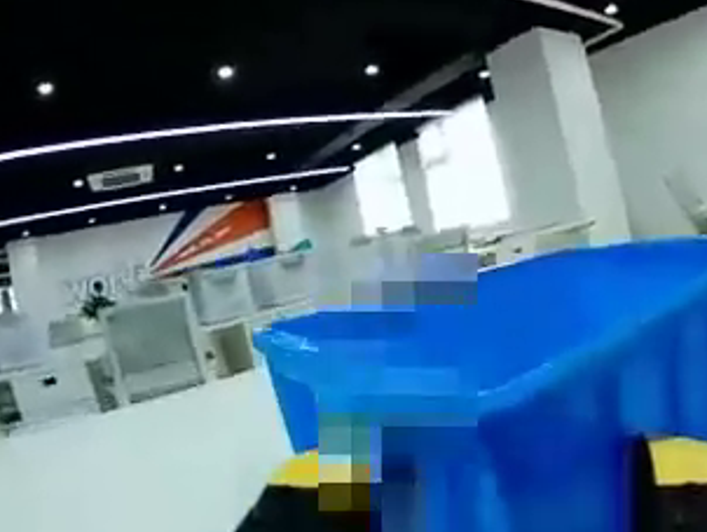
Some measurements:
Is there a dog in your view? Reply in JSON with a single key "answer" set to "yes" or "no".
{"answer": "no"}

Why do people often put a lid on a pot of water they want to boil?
A lid keeps the heat in, so the water boils sooner.

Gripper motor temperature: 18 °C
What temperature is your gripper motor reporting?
My gripper motor is reporting 18 °C.

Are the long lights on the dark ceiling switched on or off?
The long ceiling lights are switched on.

Find the distance between pixel (x=211, y=301) and the camera. I need it in cm. Roughly is fine. Say it as you would aloud.
Two hundred twenty-six centimetres

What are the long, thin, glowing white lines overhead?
Ceiling strip lights

